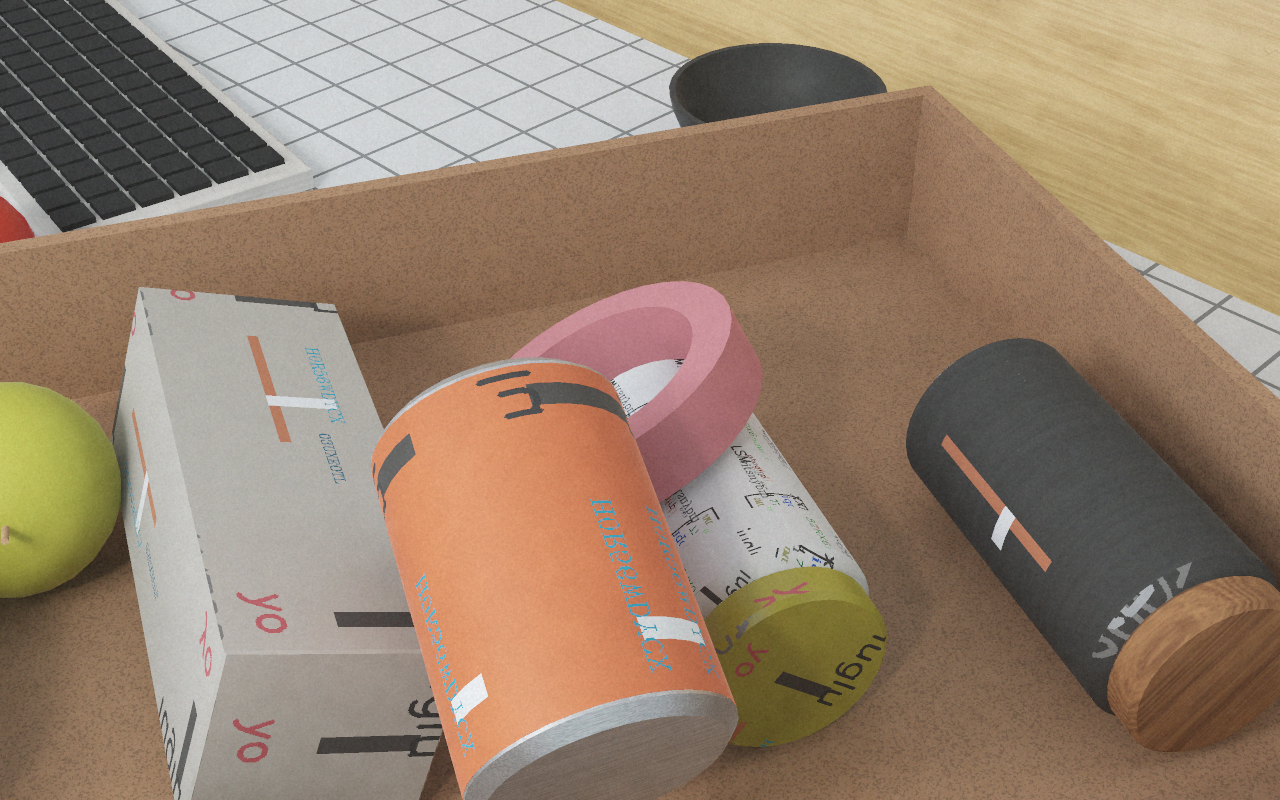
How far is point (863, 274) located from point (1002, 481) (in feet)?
0.715

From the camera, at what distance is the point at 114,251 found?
2.147 feet

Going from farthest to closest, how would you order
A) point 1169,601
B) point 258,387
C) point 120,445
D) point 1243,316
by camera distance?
point 1243,316, point 120,445, point 258,387, point 1169,601

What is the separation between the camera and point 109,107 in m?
0.860

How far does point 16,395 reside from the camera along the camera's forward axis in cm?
56.6

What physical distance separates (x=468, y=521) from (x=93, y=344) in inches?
11.85

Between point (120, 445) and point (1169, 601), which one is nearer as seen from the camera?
point (1169, 601)

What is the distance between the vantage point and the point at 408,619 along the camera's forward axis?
0.485 meters

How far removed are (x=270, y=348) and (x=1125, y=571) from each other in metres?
0.293

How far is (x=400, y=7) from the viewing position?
39.39 inches

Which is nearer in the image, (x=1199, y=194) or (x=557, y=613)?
(x=557, y=613)

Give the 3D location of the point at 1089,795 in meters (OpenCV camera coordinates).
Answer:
(0.139, 0.123, 0.523)

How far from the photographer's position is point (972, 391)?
588 millimetres

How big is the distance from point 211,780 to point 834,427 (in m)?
0.295

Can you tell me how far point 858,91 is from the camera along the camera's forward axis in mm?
854

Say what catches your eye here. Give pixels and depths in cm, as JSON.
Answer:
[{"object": "can", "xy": [548, 589], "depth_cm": 42.0}, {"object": "jar", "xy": [1101, 545], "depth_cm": 52.5}]

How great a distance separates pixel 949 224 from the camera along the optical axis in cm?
74.8

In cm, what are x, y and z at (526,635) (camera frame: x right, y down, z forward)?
(-2.8, 5.8, 41.6)
